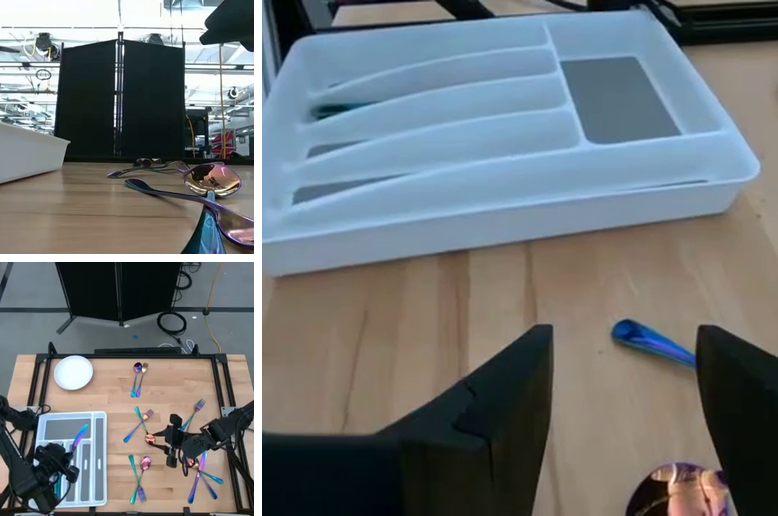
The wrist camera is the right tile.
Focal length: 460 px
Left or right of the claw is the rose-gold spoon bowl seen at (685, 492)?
Right!
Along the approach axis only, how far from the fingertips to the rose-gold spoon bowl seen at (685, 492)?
The rose-gold spoon bowl seen at (685, 492) is 0.076 m ahead.
